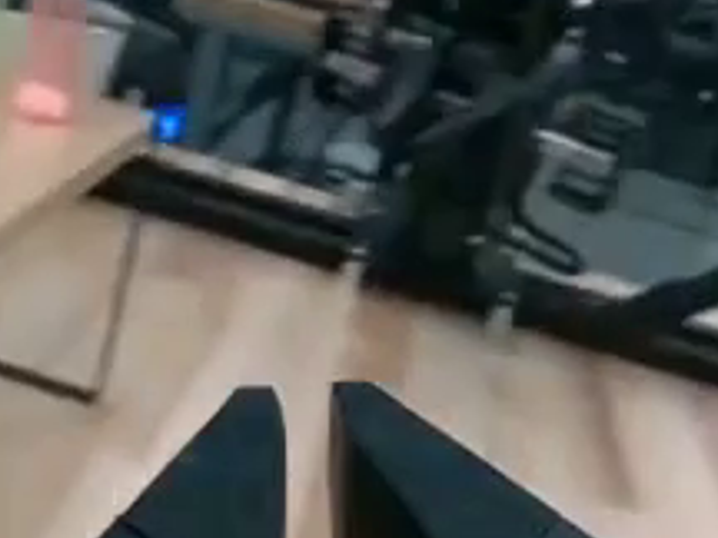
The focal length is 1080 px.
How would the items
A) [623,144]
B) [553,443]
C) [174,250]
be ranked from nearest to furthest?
[623,144]
[553,443]
[174,250]

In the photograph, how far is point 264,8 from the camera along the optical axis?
6.966 ft

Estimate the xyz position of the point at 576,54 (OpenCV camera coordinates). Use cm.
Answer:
(11.6, -11.8, 61.0)

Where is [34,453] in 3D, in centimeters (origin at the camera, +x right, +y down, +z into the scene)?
(-14.4, 8.2, 46.2)

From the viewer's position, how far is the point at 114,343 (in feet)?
1.868

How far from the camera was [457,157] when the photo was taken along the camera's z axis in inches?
22.47

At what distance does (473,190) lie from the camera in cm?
77.4

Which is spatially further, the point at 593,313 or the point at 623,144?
the point at 593,313

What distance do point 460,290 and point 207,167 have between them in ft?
0.804

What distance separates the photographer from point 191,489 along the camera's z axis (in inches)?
3.12

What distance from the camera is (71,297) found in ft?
2.038

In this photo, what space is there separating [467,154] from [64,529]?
28.6 centimetres

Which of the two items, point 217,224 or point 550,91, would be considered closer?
point 550,91

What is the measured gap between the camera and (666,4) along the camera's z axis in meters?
0.649

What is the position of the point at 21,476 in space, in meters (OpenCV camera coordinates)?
(-0.144, 0.088, 0.443)

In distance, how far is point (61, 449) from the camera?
47.2cm

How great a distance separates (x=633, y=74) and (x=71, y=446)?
0.365 metres

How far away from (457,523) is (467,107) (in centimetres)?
50.7

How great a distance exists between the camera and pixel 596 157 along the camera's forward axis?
59.3 cm

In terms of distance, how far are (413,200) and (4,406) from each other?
37.5 cm

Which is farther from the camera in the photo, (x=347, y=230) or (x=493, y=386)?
(x=347, y=230)

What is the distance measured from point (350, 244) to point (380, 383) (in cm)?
18.2

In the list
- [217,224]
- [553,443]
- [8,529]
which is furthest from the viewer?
[217,224]
